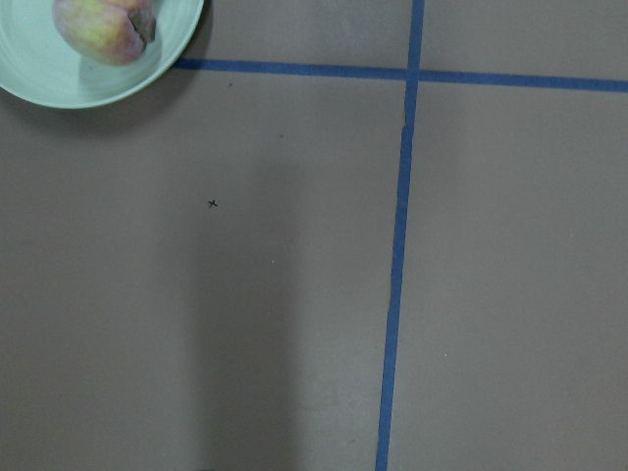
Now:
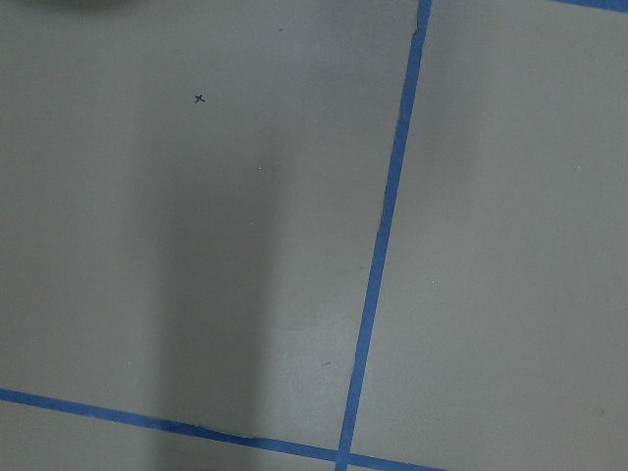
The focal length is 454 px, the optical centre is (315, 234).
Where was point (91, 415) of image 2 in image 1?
out of view
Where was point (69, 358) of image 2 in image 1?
[108, 455]
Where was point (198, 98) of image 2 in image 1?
[211, 203]
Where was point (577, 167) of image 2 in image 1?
[568, 235]
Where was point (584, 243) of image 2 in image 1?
[584, 306]
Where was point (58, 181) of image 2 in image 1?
[90, 289]
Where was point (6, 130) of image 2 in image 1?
[40, 247]
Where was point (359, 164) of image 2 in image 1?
[364, 250]
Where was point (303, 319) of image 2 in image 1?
[326, 400]
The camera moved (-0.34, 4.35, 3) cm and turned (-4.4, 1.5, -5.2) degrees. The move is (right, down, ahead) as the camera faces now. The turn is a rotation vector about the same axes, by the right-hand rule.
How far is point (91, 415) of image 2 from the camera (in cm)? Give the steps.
In image 1: out of view, so can't triangulate
Depth by eye ≈ 38.5 cm
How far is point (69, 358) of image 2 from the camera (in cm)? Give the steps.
In image 1: (108, 455)
Lens distortion: small
Without the rotation = (108, 455) rotated by (4.4, -1.5, 5.2) degrees = (83, 396)
Parallax in y = 396 − 358 = 38 px
Pixels from centre = 396 − 234 = 162 px
Depth = (focal length × move down − pixels from centre × move ahead) / parallax = (454 × 4.35 − 162 × 3) / 38 = (1974.9 − 486) / 38 = 1488.9 / 38 = 39.2 cm
